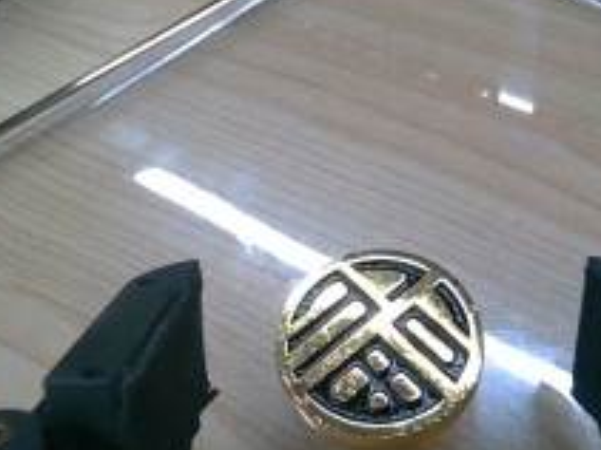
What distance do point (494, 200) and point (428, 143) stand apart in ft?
0.078

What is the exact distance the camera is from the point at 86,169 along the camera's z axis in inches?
6.70

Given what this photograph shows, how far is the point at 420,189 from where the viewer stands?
0.148m

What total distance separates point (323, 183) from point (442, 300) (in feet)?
0.200

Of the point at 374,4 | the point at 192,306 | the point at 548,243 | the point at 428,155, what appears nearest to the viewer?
the point at 192,306

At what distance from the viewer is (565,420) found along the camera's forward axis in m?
0.111

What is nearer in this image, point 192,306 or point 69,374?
point 69,374

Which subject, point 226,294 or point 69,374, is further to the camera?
point 226,294

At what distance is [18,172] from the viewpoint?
0.570ft

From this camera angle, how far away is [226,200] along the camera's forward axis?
0.156 m

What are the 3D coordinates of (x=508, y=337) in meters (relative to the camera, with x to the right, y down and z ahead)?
(0.042, 0.023, 0.123)

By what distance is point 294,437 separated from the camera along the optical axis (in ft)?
0.387

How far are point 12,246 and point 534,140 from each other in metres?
0.132

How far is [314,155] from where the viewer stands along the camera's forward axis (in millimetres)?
160

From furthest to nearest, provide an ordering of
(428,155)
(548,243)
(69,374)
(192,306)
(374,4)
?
(374,4), (428,155), (548,243), (192,306), (69,374)

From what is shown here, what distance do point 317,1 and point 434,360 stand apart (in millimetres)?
137

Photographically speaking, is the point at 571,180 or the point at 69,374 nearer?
the point at 69,374

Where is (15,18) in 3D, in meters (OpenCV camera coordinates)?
(-0.096, -0.070, 0.219)

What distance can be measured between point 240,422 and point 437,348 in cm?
4.6

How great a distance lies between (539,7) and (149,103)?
0.382 feet

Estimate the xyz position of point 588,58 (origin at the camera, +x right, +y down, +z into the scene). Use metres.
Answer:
(0.078, -0.045, 0.164)

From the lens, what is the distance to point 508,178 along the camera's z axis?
145 millimetres

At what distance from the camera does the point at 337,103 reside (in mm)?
170
